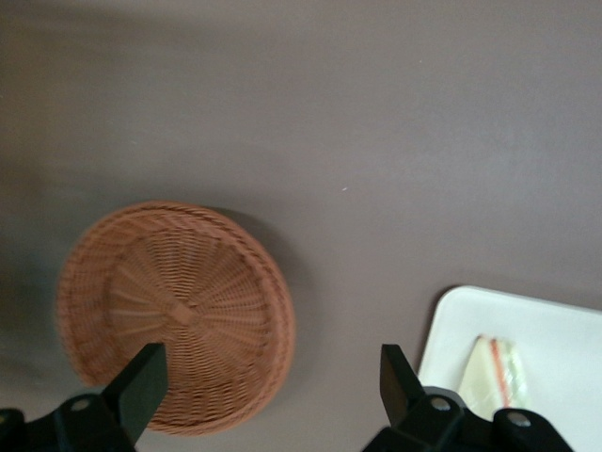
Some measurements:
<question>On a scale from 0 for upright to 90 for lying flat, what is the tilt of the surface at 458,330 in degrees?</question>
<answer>89</answer>
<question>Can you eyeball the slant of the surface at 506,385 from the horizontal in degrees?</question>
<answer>5</answer>
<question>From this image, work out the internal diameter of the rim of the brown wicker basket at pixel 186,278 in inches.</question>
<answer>10.6</answer>
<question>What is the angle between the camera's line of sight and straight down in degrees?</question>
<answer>11</answer>
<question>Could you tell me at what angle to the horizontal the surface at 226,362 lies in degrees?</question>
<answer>3</answer>
